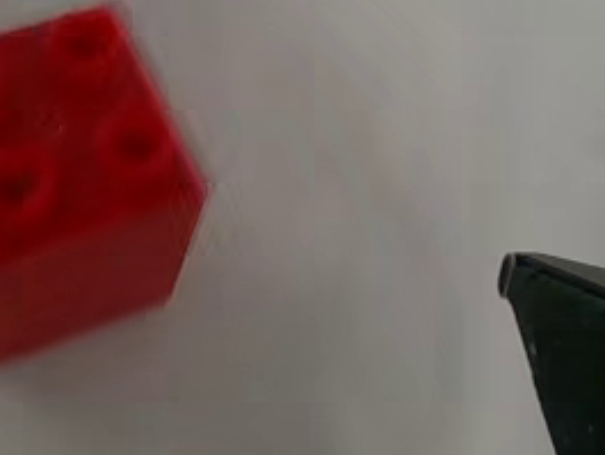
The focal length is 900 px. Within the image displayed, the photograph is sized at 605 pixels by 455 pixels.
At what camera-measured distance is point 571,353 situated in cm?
9.3

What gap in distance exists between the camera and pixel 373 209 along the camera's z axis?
0.151m

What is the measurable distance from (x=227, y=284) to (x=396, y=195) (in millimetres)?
34

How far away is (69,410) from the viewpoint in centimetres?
12.4

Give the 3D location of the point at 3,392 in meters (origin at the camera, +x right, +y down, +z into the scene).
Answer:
(-0.042, 0.023, 0.122)

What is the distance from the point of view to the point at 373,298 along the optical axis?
14.4 centimetres

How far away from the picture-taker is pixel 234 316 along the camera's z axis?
0.449ft

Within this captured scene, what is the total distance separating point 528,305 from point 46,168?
0.185ft

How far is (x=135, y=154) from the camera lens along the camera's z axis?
0.111m

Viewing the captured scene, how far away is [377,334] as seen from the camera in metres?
0.141

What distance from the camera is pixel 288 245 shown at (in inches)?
5.68

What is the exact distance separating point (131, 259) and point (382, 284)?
0.148 ft

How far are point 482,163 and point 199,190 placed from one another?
67 mm

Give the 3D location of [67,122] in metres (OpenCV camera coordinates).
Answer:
(-0.029, -0.013, 0.109)

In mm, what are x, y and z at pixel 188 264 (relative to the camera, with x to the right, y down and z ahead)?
(-18, 6, 139)

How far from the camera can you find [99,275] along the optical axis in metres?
0.116

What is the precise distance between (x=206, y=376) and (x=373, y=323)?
27mm
